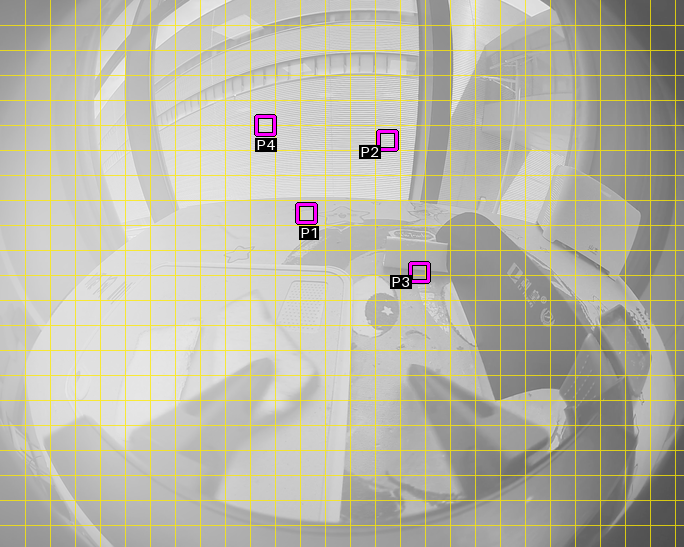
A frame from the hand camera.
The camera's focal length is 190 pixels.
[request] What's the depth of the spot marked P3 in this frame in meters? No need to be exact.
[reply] 0.17 m
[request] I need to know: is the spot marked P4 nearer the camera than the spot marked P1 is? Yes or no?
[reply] no
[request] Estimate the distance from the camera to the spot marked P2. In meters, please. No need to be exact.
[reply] 0.62 m
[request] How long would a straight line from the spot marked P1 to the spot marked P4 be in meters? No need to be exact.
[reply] 0.68 m
